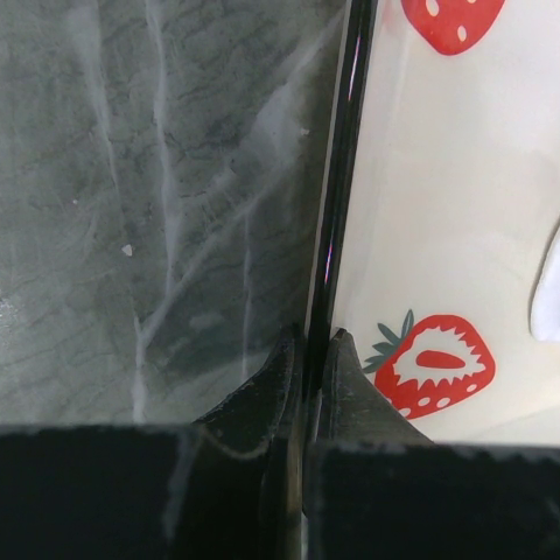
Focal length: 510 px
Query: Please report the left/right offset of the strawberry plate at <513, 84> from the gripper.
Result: For the fingers to line up with the strawberry plate at <513, 84>, the hand should shift 5.6 cm right.
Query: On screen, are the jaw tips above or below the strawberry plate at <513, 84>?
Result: The jaw tips appear below the strawberry plate at <513, 84> in the camera image.
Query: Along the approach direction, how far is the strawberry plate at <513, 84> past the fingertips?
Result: Along the tool axis, the strawberry plate at <513, 84> sits beyond the tool tip by 5.8 cm.
